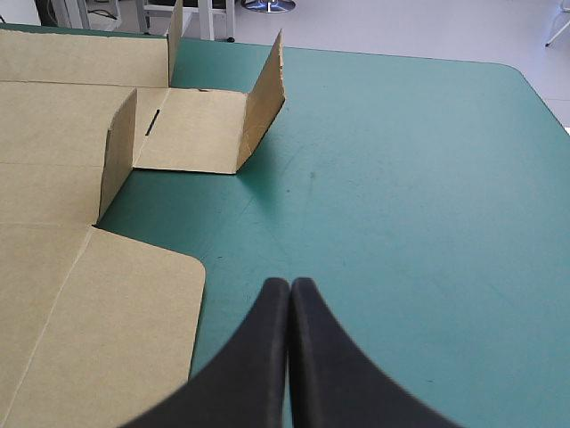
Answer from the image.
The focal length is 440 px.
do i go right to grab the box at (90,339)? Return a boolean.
False
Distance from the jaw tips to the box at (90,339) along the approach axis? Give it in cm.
13.7 centimeters.
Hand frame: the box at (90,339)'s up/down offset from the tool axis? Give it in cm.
Down by 12.1 centimeters.
